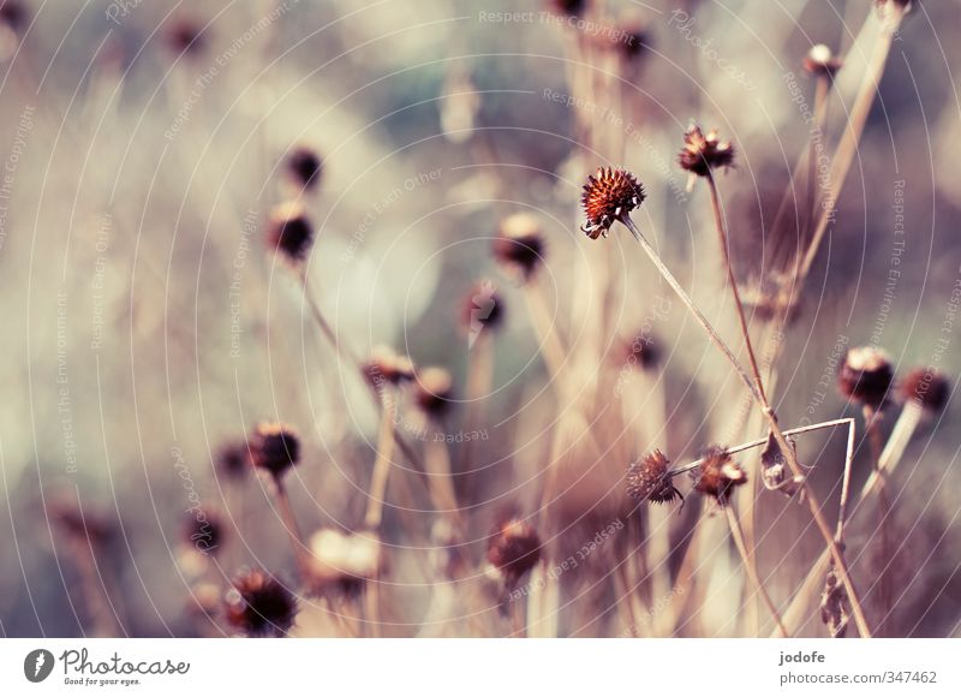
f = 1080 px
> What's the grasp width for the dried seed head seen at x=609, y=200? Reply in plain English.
Maybe 1.3 cm.
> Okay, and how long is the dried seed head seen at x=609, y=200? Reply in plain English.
About 1.9 cm, I think.
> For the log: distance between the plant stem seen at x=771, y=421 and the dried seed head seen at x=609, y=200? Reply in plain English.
6.7 cm
